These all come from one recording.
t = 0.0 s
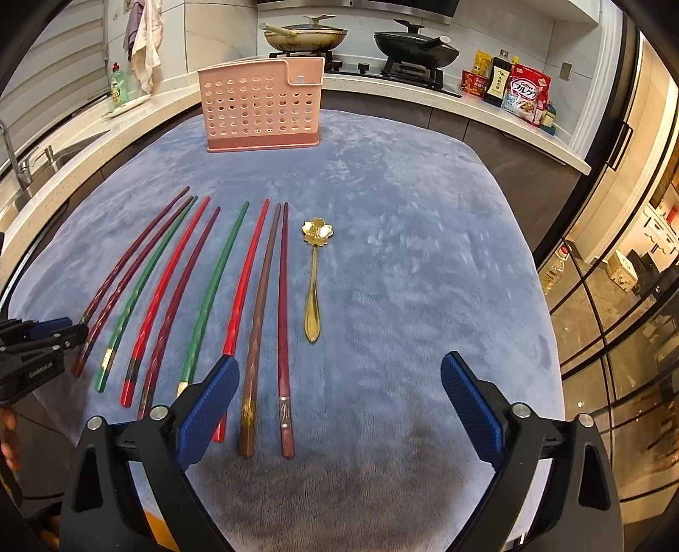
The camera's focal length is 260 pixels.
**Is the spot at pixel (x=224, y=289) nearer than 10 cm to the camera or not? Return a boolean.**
False

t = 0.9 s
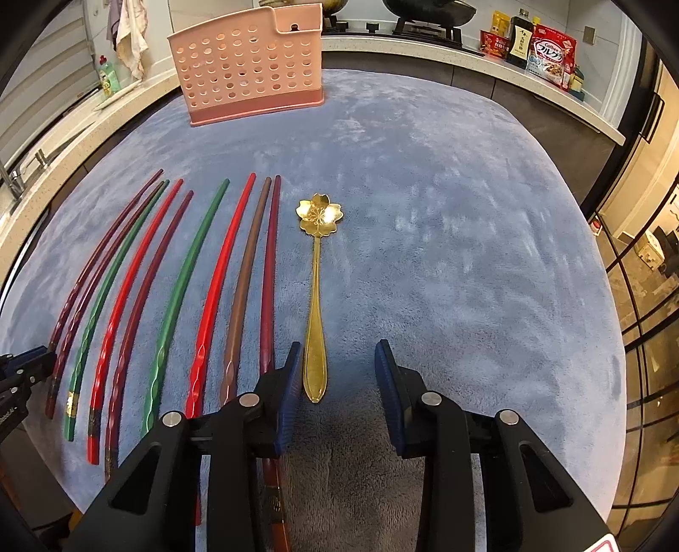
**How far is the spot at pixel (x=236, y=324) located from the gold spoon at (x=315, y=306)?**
4.3 cm

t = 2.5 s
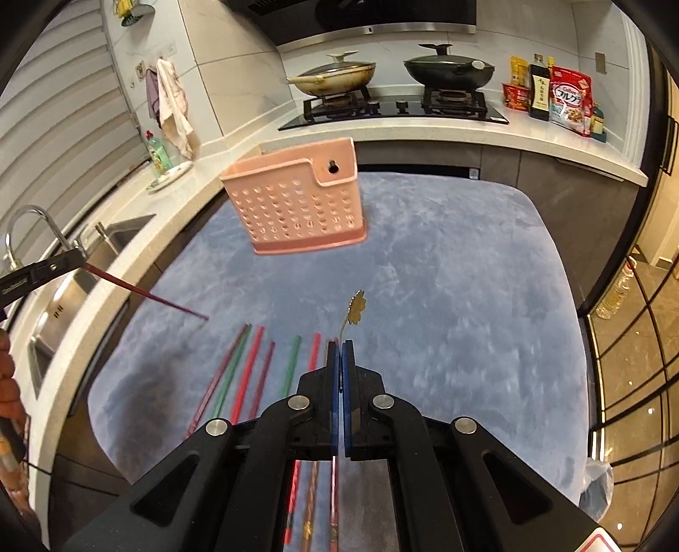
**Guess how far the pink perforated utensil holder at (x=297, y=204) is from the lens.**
34.3 cm

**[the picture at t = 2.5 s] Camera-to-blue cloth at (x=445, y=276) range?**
32.4 cm

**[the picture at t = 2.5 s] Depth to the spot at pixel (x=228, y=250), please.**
45.2 cm

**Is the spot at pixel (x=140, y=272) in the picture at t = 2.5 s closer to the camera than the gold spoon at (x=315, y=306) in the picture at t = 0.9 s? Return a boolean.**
False

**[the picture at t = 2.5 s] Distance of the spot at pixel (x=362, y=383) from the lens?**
9.3 cm

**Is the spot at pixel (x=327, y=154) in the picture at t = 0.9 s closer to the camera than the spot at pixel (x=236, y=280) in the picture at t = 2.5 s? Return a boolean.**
True

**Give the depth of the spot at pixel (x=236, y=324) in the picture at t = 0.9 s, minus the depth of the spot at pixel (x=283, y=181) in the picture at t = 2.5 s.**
-19.1 cm

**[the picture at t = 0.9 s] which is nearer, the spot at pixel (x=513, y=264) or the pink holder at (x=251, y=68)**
The spot at pixel (x=513, y=264)

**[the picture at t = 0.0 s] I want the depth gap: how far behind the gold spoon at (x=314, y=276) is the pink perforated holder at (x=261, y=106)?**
8.5 cm

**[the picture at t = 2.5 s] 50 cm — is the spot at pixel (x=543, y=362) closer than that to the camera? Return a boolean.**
True

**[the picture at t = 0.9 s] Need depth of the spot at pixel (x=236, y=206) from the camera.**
17.7 cm

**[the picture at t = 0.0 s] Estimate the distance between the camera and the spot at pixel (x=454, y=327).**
20.3 cm

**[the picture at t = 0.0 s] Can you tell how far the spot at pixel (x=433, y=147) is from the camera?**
43.1 cm

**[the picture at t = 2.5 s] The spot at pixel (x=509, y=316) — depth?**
26.5 cm

